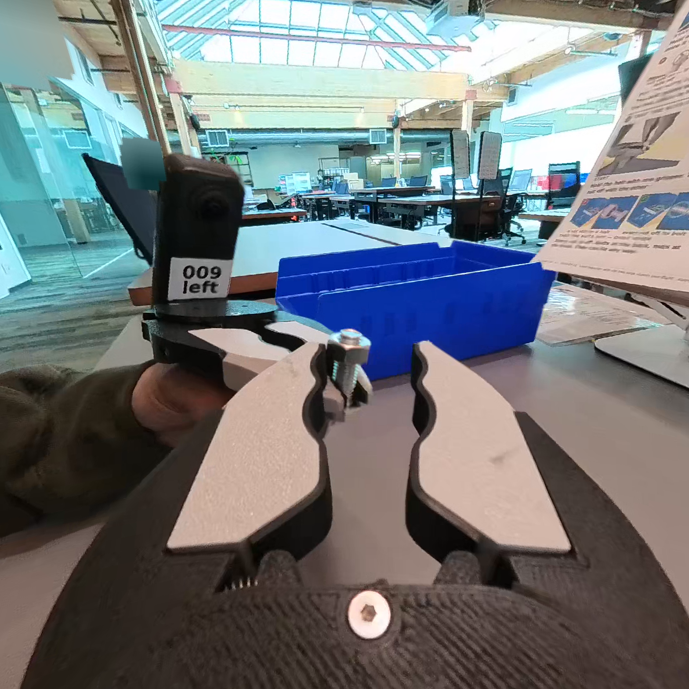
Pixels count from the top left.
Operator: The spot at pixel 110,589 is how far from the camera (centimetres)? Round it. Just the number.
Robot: 6
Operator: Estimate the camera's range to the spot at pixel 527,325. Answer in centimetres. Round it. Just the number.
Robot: 40
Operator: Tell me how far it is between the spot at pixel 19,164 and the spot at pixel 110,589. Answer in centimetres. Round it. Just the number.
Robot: 602
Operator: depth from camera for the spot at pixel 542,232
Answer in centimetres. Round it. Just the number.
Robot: 206
